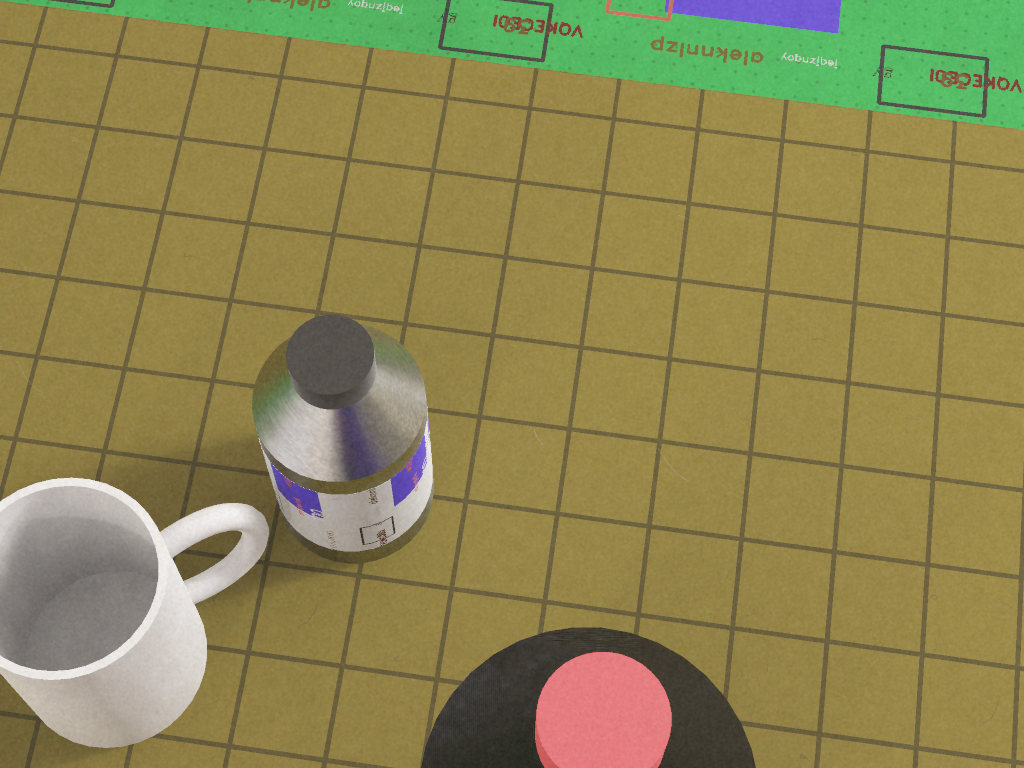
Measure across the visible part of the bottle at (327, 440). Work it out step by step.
Real size: about 6.0 cm
Edges: (262, 448), (428, 429)
Size in pixels = sqrt((428 - 262)^2 + (448 - 429)^2) = 167 px
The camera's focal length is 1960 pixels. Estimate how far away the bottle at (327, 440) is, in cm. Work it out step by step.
Distance from the camera = focal length * real size / size in pixels = 1960 * 6.0 / 167 = 70.4 cm
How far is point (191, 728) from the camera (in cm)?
74.6
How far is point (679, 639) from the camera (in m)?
0.76
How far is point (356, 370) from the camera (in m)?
0.66
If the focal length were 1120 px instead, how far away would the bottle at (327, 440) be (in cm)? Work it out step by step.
Distance from the camera = focal length * real size / size in pixels = 1120 * 6.0 / 167 = 40.2 cm
